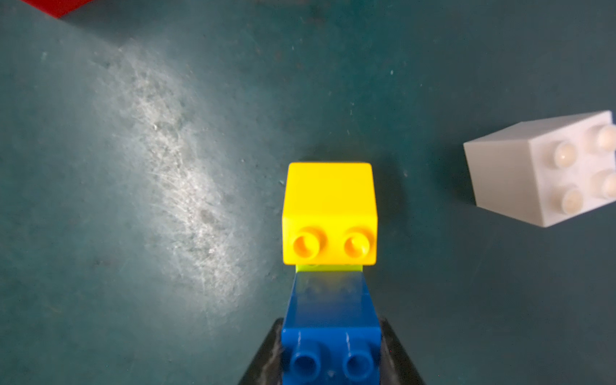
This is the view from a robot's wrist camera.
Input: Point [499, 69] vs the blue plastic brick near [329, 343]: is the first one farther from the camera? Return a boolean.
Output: true
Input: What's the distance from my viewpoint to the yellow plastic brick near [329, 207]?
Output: 3.7 inches
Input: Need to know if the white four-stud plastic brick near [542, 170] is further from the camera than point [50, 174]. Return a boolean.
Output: false
